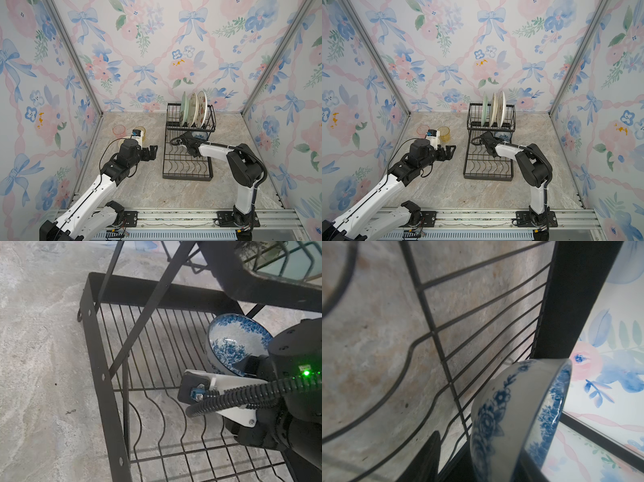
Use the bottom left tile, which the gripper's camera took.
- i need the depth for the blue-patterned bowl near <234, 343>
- 18.9 in
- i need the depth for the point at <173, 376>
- 17.1 in
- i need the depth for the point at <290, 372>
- 8.8 in
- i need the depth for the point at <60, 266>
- 18.1 in
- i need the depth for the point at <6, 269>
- 15.8 in
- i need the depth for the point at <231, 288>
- 6.7 in
